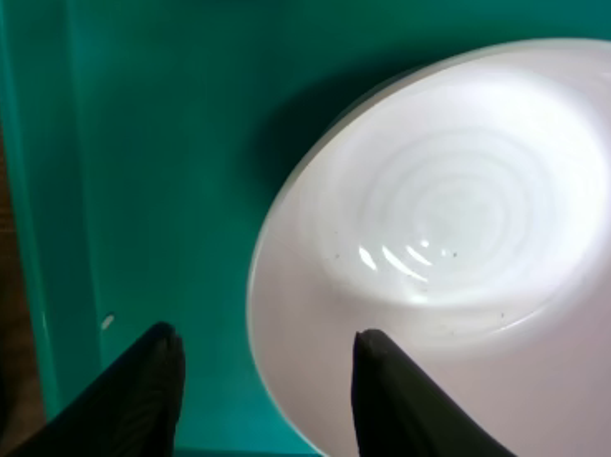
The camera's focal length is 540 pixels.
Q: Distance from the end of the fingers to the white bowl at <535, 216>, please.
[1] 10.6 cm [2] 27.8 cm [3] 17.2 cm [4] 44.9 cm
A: [1] 10.6 cm
